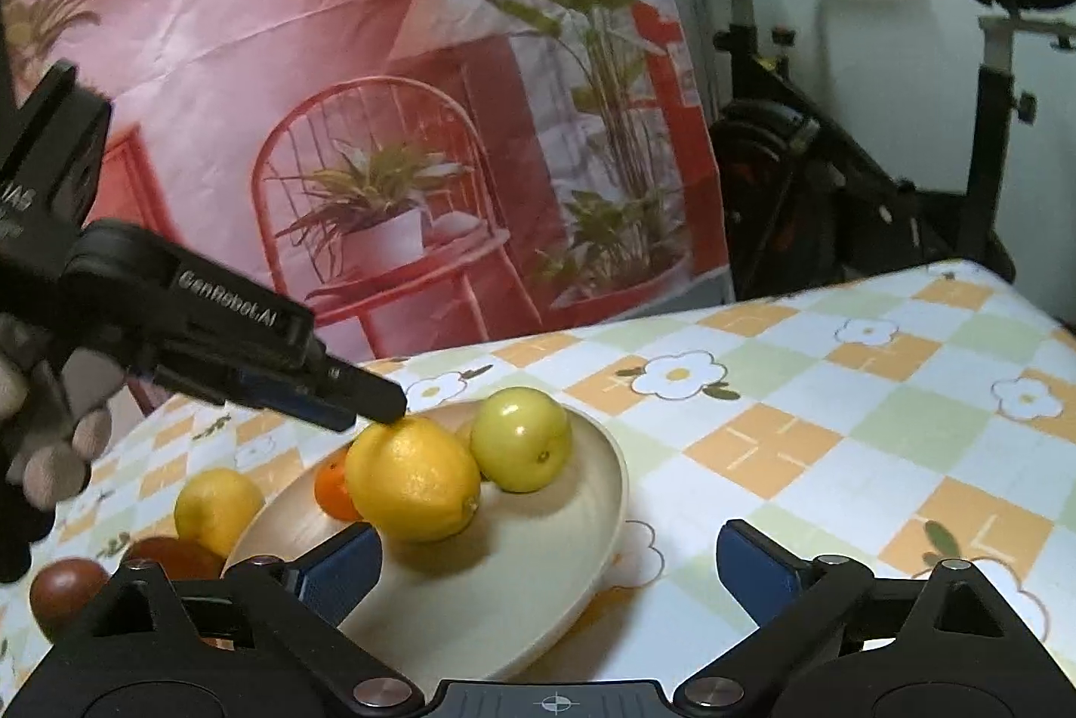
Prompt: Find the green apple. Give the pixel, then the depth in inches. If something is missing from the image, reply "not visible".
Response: (522,437), 9.5 inches

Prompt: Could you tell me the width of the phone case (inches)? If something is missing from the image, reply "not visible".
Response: not visible

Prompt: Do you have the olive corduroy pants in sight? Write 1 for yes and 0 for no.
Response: 0

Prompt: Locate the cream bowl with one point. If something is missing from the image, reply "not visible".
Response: (575,546)

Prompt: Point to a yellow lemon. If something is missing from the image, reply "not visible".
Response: (414,479)

